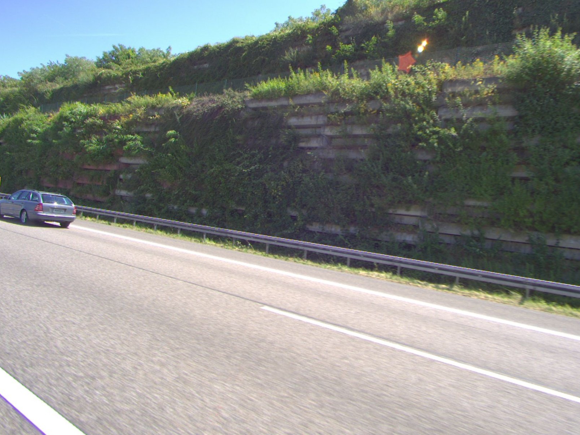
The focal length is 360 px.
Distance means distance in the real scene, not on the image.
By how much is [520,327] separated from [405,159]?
380 inches

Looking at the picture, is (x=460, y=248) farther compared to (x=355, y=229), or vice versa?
(x=355, y=229)

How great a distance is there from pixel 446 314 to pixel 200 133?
67.0ft

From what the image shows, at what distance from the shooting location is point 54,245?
1084 cm

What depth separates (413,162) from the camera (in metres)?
16.0

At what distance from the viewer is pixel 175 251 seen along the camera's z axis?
509 inches

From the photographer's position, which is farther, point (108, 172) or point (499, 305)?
point (108, 172)

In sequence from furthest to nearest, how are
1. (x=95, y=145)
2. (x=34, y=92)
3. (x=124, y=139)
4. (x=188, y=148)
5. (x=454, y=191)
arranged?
(x=34, y=92), (x=95, y=145), (x=124, y=139), (x=188, y=148), (x=454, y=191)

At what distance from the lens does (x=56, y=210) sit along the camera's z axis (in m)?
14.8

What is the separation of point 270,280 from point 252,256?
17.1ft

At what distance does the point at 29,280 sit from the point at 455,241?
14.3 meters

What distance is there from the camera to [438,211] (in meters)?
15.5

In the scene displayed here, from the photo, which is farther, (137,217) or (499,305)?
(137,217)

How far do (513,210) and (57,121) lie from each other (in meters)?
39.8

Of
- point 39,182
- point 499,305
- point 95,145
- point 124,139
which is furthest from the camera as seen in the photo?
point 39,182

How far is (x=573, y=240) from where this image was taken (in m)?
12.0

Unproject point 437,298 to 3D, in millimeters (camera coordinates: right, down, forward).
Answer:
(4061, 2132, 9548)

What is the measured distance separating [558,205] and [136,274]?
44.7ft

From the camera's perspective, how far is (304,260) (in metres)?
14.7

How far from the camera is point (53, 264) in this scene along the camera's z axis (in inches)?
312

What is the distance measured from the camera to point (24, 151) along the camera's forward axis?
38689 mm

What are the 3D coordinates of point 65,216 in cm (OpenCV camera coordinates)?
(-900, -3, 1507)

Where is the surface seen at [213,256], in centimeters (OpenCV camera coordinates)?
(-270, 134, 1292)
